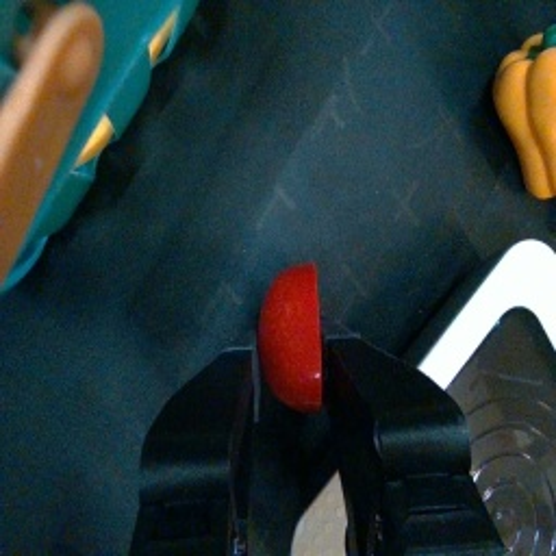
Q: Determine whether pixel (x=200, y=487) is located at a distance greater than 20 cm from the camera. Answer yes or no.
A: no
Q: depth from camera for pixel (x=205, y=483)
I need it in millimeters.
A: 69 mm
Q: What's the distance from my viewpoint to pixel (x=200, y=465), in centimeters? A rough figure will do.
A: 7 cm
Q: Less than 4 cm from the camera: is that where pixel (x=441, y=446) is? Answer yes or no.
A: no
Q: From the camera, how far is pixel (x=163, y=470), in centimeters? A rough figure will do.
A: 7 cm
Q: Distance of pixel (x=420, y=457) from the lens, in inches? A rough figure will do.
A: 3 in
